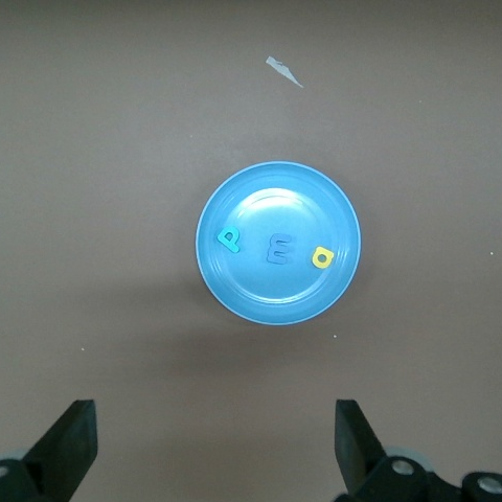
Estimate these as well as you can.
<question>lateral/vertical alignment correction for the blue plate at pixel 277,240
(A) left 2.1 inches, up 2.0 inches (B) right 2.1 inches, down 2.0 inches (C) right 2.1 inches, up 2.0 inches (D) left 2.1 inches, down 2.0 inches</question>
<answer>C</answer>
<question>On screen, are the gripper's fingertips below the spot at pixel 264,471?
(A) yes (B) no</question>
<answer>B</answer>
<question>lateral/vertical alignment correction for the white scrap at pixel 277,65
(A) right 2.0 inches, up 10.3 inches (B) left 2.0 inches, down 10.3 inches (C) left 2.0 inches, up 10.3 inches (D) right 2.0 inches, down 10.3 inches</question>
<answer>A</answer>
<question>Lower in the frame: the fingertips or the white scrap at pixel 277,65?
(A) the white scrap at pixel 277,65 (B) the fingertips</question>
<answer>B</answer>
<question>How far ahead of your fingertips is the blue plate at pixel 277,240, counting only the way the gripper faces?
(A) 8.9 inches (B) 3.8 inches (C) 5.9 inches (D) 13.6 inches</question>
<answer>D</answer>
